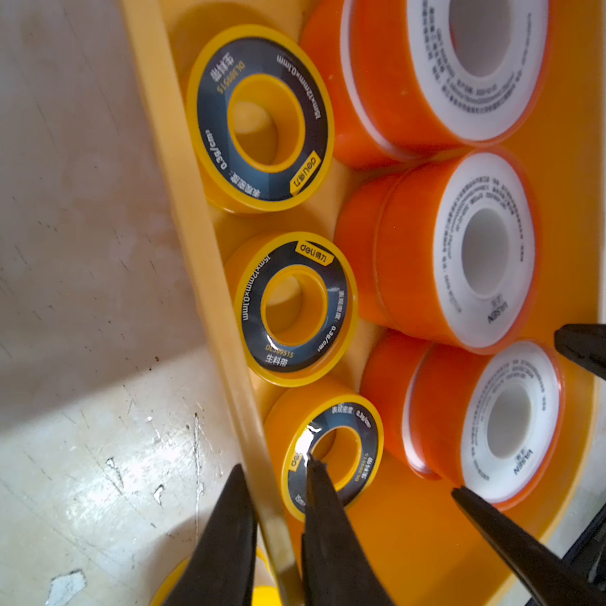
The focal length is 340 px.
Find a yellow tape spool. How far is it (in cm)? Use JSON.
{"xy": [288, 272], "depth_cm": 12.5}
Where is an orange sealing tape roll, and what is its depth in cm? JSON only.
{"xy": [487, 415], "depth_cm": 14.3}
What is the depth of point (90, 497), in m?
0.12
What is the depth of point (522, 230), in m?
0.14
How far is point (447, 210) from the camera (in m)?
0.12
